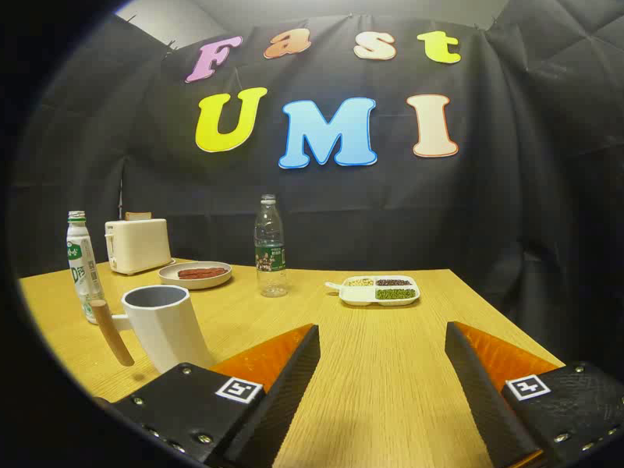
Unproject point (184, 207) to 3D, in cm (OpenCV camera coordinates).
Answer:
(-52.2, -11.0, 93.3)

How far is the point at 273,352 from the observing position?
11.8 cm

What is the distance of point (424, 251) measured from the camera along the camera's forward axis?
0.754 m

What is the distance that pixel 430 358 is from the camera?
24.0cm

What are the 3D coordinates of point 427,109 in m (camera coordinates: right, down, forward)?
(0.358, -0.488, 0.702)

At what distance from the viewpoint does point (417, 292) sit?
0.425 m

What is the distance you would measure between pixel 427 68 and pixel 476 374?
1.034 metres

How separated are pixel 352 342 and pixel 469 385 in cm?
24.2

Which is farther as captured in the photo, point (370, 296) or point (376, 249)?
point (376, 249)

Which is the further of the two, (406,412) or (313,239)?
(313,239)

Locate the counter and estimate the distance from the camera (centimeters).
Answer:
(380,372), 23.1 centimeters

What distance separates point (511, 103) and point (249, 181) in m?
0.955

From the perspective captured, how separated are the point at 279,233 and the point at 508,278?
2.366ft

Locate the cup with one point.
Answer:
(164, 326)

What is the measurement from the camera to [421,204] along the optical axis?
0.741 metres

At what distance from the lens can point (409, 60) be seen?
2.299 ft

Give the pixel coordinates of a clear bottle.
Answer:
(270, 246)

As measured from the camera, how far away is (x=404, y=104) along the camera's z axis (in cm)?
72.8

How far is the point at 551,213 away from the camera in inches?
18.66

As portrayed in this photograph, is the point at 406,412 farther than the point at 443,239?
No

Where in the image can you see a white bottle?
[82, 268]
